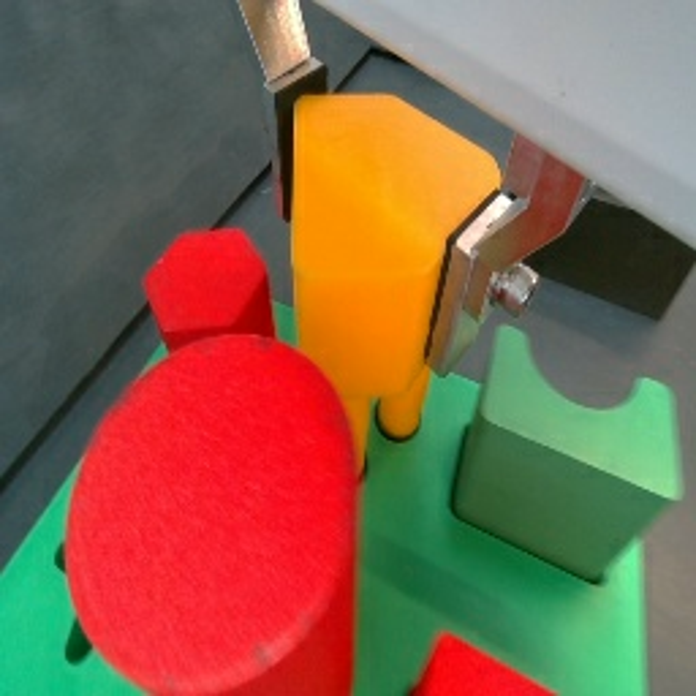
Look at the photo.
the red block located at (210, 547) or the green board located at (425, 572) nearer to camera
the red block

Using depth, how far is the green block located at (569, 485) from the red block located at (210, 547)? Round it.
about 12 centimeters

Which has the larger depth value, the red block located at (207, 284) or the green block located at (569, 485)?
the red block

